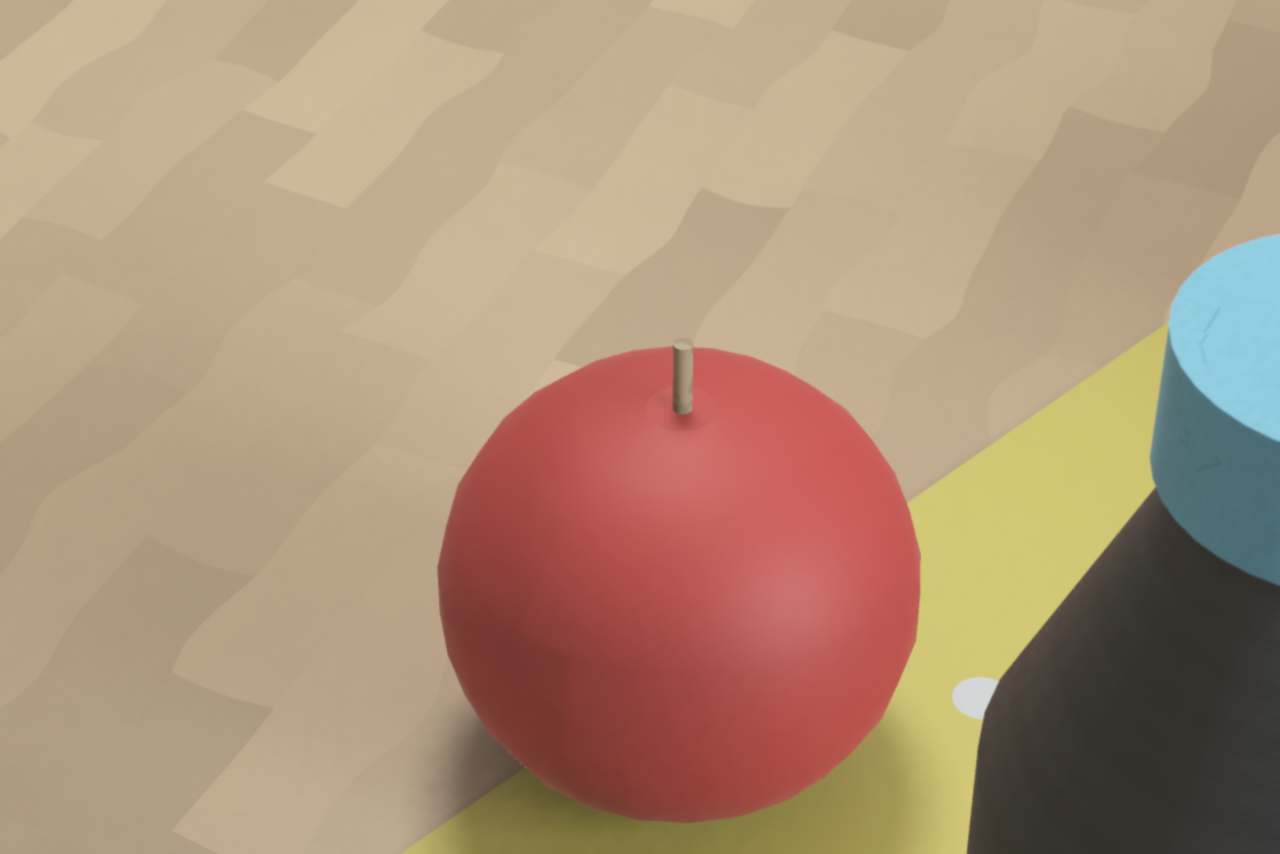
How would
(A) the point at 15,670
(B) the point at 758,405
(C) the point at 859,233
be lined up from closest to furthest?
(B) the point at 758,405
(A) the point at 15,670
(C) the point at 859,233

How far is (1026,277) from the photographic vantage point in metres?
0.490

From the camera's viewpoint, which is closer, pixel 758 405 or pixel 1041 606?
pixel 758 405

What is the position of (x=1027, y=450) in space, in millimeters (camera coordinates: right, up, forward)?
(61, -4, 453)

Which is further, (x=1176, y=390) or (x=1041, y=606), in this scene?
(x=1041, y=606)

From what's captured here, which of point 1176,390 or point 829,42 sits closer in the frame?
point 1176,390

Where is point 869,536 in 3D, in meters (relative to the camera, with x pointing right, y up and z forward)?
(0.029, -0.014, 0.363)

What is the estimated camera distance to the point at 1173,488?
0.730ft

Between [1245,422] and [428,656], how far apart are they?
0.722 feet

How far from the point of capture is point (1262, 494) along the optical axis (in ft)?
0.700

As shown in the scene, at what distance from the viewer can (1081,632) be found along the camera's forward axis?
0.238 meters

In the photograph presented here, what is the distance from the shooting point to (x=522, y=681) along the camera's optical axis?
1.186 feet

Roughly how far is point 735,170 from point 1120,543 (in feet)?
0.932

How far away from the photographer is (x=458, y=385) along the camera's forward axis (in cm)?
46.6

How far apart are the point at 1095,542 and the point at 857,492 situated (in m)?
0.082

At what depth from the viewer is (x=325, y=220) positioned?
1.649 ft

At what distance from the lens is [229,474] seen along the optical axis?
44.8cm

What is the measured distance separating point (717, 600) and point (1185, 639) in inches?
5.15

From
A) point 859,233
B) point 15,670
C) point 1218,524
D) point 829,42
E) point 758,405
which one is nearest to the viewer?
point 1218,524

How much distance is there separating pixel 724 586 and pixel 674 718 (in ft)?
0.058

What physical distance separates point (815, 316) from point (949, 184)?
0.047 m

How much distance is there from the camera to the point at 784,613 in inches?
13.97

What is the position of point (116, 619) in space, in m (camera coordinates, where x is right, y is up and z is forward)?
(-0.076, -0.028, 0.422)
